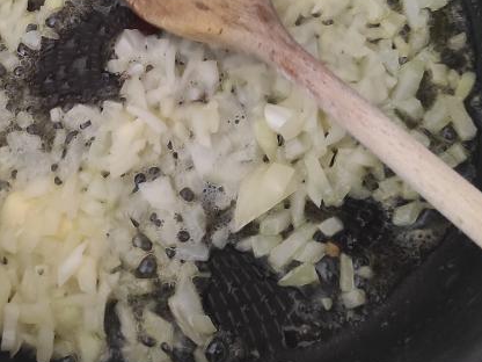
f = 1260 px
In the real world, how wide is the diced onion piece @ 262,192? About 1.5 cm.
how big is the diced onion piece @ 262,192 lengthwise Around 3.0 cm long.
